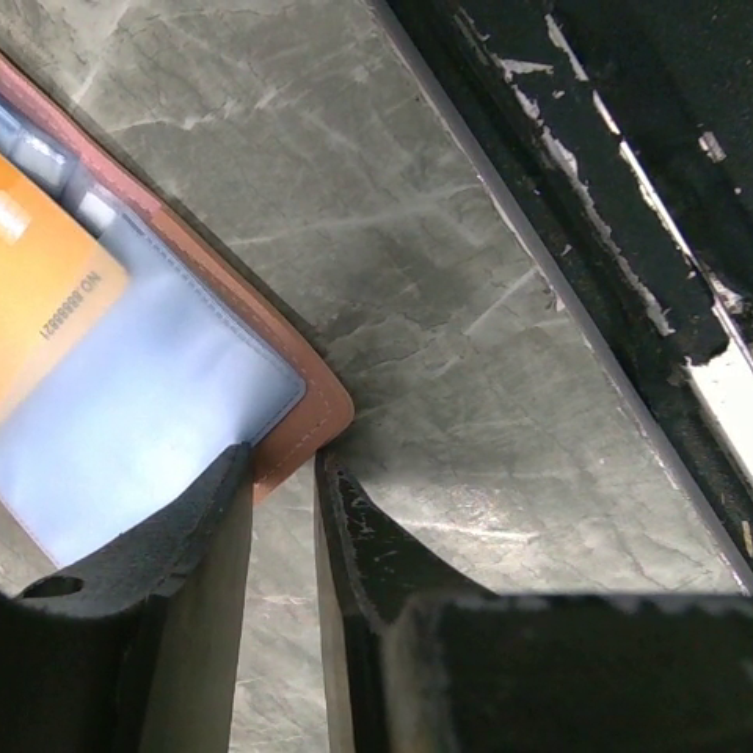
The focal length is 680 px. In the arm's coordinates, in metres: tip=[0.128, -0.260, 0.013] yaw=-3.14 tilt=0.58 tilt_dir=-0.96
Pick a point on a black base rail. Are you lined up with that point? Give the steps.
Black base rail: at (651, 267)
Where the gripper would land: (284, 457)
Error right in the image ≈ 0.065 m
Error up in the image ≈ 0.049 m
Image right, in the arm's axes = (cos(yaw), sin(yaw)) = (cos(-3.14), sin(-3.14)) = (-1.000, -0.002)
Image up, in the arm's axes = (-sin(yaw), cos(yaw)) = (0.002, -1.000)
Move = error right × image right + error up × image up = 0.065 × (-1.000, -0.002) + 0.049 × (0.002, -1.000) = (-0.065, -0.049) m
New position = tip + move = (0.128, -0.260) + (-0.065, -0.049) = (0.063, -0.309) m
Length of the move = √((-0.065)² + (-0.049)²) = 0.081 m
Lined up (within 0.02 m)? 0.081 ≥ 0.02, so no
